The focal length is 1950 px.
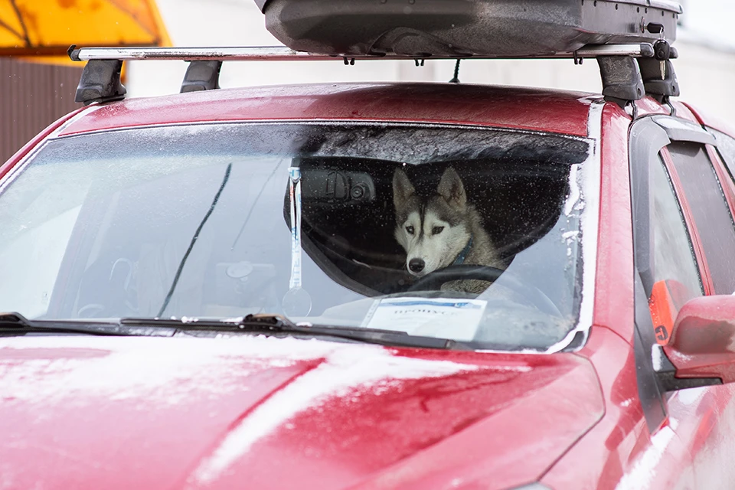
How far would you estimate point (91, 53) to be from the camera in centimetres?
626

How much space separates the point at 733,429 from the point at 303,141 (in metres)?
1.34

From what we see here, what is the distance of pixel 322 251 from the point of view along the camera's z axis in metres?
4.87

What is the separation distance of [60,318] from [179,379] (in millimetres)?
1282

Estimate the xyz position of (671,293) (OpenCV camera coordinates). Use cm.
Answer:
(79, 13, 508)

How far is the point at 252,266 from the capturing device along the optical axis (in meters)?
4.83

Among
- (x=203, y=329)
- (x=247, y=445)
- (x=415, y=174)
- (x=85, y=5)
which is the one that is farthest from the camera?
(x=85, y=5)

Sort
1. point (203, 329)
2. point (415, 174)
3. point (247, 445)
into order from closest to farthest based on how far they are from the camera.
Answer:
1. point (247, 445)
2. point (203, 329)
3. point (415, 174)

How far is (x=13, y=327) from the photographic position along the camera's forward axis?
4.40 metres

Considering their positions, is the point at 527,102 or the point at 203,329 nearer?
the point at 203,329

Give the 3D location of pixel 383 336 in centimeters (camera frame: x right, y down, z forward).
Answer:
(3, 19, 396)

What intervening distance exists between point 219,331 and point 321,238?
0.84 meters

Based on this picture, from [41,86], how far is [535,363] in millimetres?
23330

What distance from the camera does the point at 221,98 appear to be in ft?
19.0

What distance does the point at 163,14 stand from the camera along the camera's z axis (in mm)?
25062

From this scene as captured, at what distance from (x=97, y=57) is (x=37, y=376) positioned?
273cm

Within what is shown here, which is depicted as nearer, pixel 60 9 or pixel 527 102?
pixel 527 102

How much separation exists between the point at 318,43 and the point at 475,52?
0.42 m

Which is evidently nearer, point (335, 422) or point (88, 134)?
point (335, 422)

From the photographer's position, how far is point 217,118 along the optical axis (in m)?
5.44

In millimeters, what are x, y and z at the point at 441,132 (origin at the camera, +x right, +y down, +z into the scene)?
(192, -291, 5051)

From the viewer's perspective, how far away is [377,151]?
16.5ft

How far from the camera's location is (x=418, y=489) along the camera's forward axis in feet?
9.59
